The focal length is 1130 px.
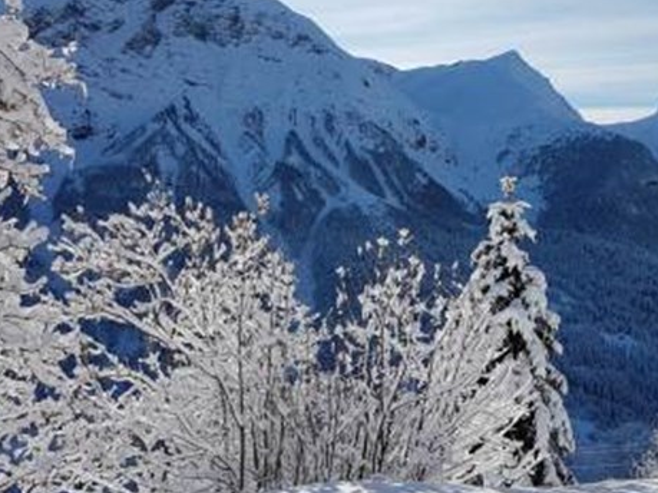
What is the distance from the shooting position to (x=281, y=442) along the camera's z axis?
9900mm

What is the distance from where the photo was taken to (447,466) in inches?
427

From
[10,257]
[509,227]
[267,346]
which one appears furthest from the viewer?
[509,227]

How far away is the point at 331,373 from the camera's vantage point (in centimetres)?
1035

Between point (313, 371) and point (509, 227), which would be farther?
point (509, 227)

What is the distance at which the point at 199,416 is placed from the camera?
10.8m

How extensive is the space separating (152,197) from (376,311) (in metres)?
2.44

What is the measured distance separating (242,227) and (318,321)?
2.47 m

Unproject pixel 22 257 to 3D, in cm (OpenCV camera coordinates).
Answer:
(-137, 5, 521)

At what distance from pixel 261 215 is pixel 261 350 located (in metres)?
1.21

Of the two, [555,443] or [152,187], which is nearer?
[152,187]

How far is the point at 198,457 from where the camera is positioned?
1063 cm

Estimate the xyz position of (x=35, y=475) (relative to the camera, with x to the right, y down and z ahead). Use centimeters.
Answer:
(-237, 185, 946)

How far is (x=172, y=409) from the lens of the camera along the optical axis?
10.7 metres

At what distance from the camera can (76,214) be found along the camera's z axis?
1161 cm

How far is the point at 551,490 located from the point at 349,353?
10.5ft

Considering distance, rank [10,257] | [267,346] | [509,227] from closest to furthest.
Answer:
[10,257]
[267,346]
[509,227]

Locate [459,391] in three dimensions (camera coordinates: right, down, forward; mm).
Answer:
(1230, 1372, 10647)

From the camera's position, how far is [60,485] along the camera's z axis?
10.9m

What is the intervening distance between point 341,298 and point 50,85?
647 cm

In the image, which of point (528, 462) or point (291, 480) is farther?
point (528, 462)

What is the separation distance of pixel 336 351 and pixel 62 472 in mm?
2677

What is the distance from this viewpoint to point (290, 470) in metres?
10.1
